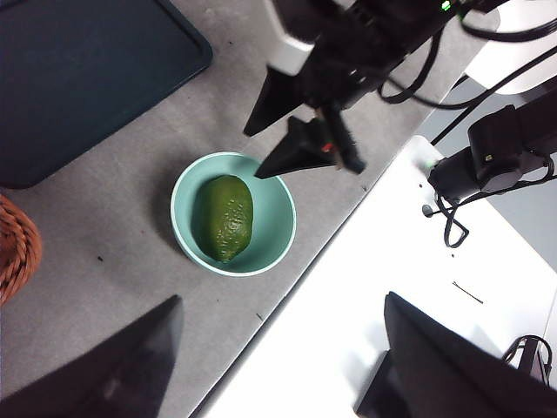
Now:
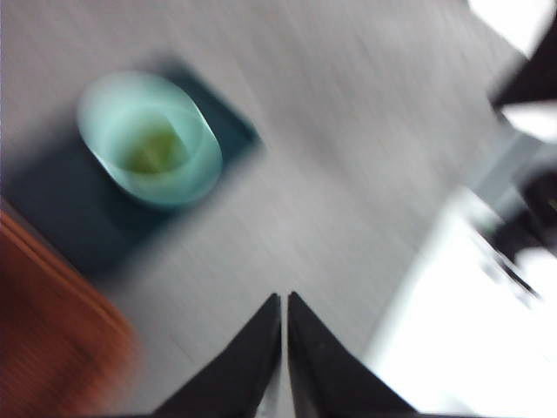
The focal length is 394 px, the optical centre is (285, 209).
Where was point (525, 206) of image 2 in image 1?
[468, 146]
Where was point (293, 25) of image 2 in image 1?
out of view
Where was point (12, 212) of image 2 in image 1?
out of view
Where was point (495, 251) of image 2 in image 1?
[432, 188]
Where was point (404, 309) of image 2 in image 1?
[341, 237]
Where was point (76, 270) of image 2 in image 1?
out of view
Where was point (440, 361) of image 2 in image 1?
[369, 288]
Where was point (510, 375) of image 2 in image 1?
[430, 304]
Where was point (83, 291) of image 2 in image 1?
out of view
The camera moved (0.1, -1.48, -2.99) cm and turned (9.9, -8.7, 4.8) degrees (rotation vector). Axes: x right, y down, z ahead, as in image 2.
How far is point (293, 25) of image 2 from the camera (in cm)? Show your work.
In image 1: out of view, so can't triangulate
Depth ≈ 67.4 cm
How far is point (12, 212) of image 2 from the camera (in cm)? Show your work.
In image 1: out of view, so can't triangulate
Depth ≈ 39.9 cm
